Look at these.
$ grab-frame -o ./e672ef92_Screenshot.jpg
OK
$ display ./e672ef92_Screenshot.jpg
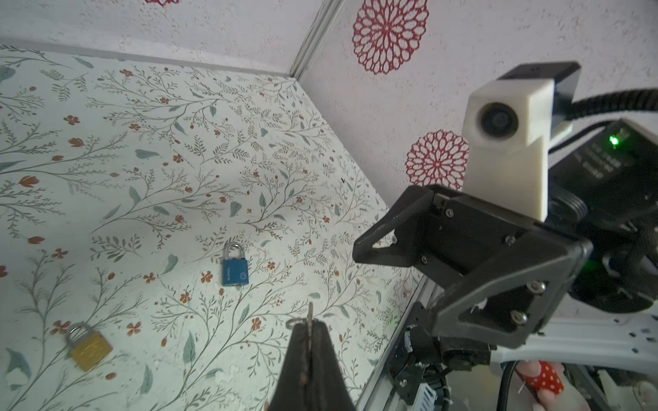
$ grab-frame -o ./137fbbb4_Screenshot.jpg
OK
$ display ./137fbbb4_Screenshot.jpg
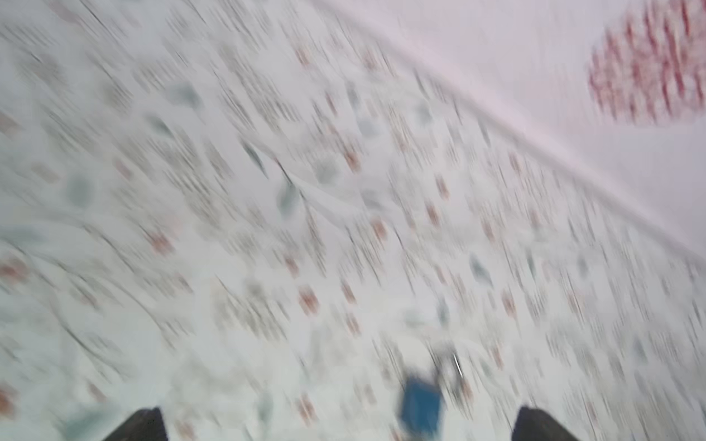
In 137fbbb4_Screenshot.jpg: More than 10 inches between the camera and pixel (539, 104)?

Yes.

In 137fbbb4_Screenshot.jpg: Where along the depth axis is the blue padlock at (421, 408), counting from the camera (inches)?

12.7

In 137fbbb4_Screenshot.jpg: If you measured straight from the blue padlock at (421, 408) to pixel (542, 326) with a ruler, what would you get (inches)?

8.0

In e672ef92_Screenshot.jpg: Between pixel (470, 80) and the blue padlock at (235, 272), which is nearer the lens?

blue padlock at (235, 272)

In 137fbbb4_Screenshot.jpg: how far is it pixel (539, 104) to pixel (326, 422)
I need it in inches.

19.4

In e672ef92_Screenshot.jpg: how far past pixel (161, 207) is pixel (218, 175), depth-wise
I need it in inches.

3.3

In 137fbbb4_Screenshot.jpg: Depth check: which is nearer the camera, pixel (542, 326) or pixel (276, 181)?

pixel (276, 181)

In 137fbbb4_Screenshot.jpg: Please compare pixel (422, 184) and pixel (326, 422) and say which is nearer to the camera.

pixel (326, 422)

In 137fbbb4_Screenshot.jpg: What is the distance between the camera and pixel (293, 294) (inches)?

12.7

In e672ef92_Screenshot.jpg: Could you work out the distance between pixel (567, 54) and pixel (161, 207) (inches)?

30.5

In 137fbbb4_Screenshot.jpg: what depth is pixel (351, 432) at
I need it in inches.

11.9

